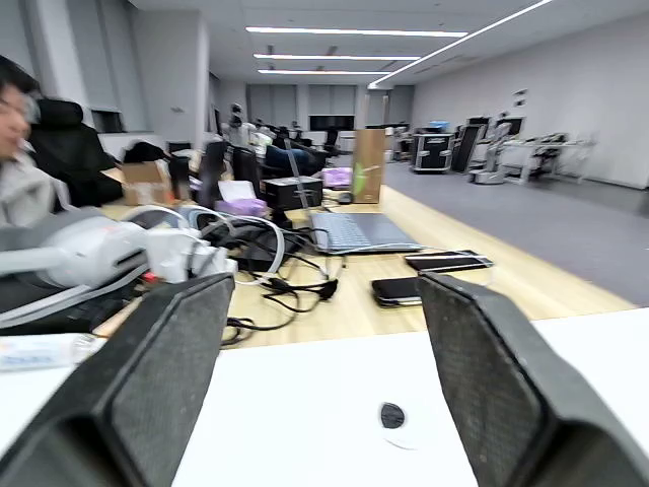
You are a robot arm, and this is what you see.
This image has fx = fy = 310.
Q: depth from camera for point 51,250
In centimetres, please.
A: 40.8 cm
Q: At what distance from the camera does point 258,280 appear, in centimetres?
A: 53.0 cm
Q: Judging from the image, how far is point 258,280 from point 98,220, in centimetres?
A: 25.0 cm
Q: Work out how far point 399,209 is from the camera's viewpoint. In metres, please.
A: 1.096 m
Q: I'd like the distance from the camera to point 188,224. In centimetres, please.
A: 51.1 cm
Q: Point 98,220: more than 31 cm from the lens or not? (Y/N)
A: Y
